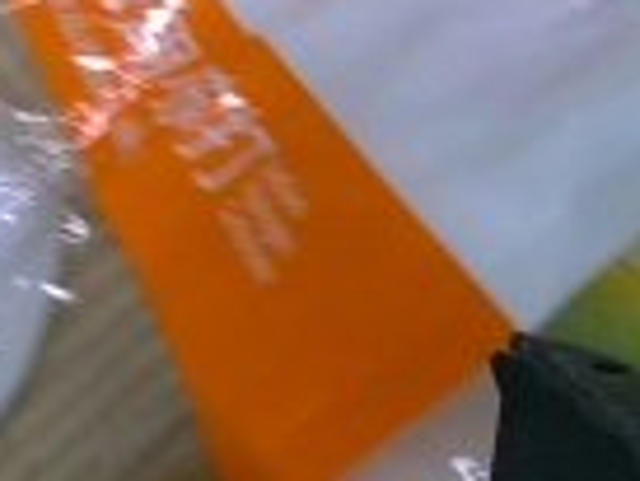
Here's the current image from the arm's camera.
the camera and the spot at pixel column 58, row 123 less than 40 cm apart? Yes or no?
yes
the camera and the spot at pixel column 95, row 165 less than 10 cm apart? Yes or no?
no
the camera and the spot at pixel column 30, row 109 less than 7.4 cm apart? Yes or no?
no
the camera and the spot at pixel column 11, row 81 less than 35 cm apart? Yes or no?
yes
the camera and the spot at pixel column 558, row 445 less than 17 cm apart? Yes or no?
yes
